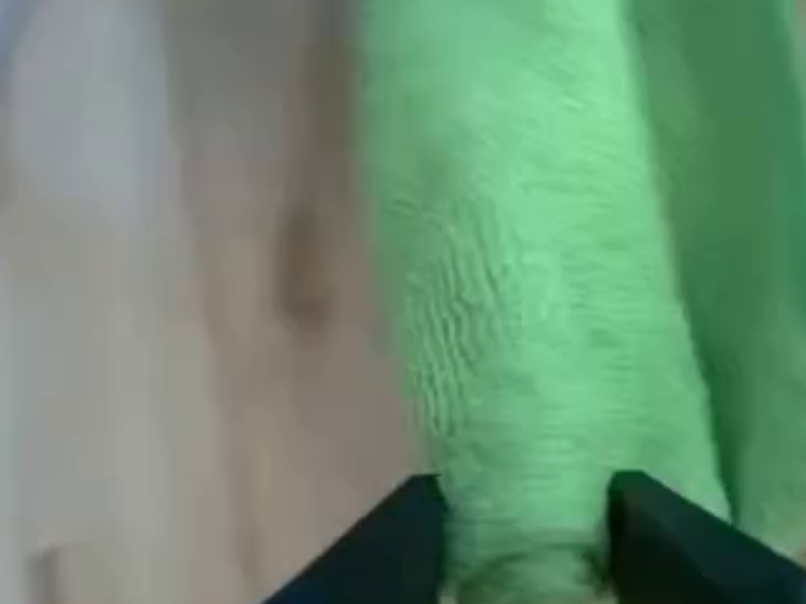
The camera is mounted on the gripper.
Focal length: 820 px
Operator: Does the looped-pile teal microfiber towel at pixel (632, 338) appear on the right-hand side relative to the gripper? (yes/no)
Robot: yes
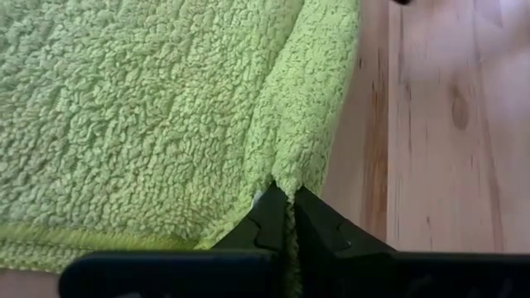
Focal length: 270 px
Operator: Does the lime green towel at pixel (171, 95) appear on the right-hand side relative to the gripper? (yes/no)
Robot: no
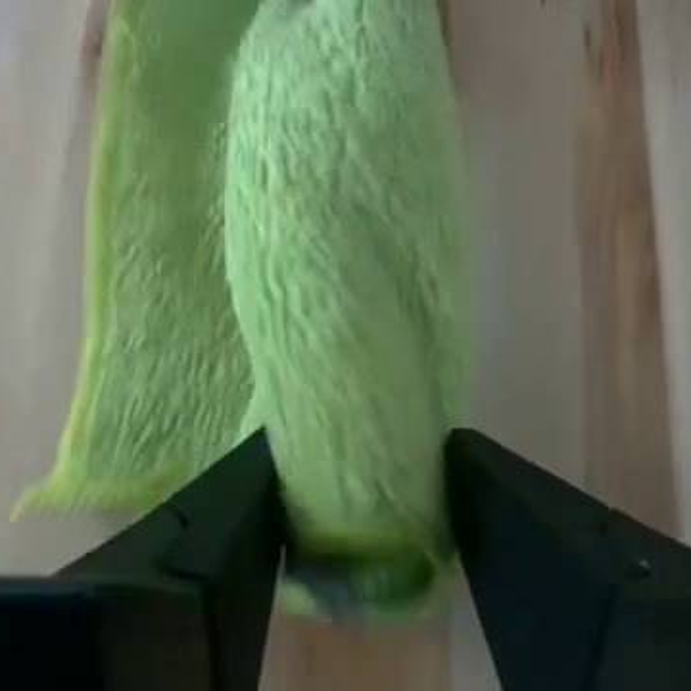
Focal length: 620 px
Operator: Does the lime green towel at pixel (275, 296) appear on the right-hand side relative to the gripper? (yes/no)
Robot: no
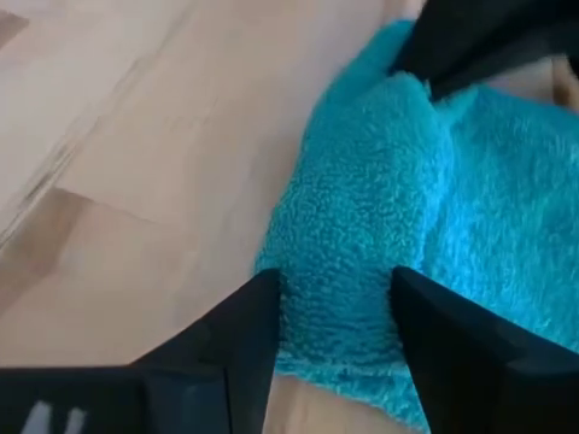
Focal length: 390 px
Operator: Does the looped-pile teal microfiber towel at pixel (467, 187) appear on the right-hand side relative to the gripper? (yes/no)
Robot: yes
